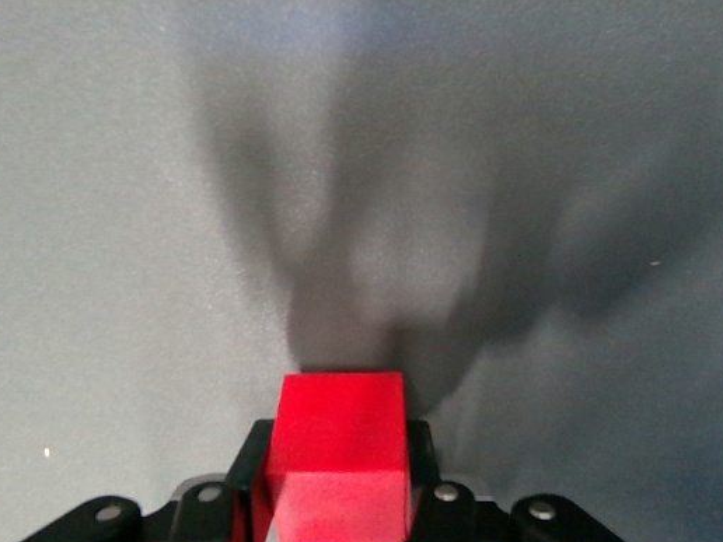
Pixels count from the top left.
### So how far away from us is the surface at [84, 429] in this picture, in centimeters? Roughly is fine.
19 centimeters

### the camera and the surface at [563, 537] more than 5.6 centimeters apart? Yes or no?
yes

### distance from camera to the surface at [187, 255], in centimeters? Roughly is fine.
15 centimeters

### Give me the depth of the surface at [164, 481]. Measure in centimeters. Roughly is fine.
20 centimeters

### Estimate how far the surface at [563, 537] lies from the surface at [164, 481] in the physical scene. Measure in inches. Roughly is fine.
6 inches

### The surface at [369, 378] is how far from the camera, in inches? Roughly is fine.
6 inches

